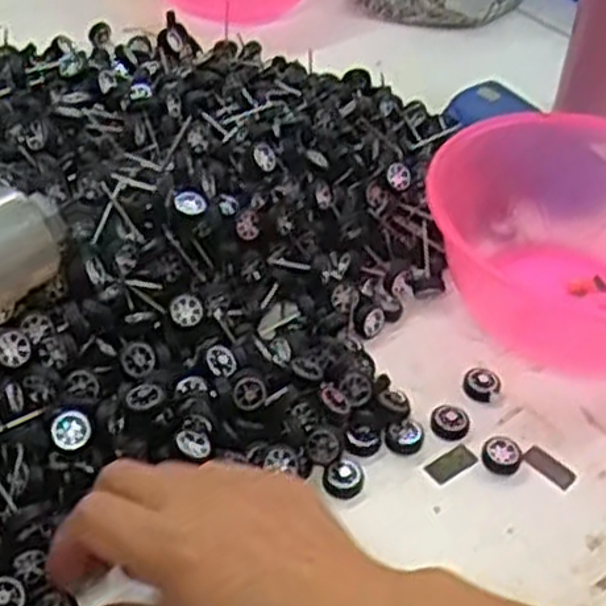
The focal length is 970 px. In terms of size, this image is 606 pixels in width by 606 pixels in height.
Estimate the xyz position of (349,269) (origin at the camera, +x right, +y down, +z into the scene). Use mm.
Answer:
(28, -20, 579)

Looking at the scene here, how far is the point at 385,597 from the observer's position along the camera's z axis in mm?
355

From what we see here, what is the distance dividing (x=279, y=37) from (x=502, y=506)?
0.513m

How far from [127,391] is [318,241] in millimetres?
163

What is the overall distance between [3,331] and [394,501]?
0.671ft

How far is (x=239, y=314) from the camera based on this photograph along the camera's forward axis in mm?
540

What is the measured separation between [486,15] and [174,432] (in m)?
0.611

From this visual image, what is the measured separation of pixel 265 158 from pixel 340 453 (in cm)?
19.7

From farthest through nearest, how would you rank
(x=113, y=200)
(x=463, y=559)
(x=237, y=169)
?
(x=237, y=169) > (x=113, y=200) > (x=463, y=559)

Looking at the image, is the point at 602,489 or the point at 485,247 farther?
the point at 485,247

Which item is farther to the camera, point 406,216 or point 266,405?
point 406,216

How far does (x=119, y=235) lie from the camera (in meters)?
0.518

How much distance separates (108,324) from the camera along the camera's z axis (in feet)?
1.606

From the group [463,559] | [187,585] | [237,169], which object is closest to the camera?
[187,585]

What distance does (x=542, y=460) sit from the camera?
1.654 ft

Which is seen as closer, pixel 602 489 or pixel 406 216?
pixel 602 489

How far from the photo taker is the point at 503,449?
1.638 ft

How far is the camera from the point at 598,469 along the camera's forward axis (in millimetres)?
502

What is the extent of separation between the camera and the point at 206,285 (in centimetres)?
53.9

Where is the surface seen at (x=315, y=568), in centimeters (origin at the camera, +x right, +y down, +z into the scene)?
(0.5, 9.8, 36.1)

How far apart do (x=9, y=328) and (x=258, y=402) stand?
12.3cm

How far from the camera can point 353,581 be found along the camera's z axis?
0.361 meters

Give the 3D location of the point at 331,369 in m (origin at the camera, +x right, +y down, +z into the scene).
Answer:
(0.015, 0.035, 0.511)
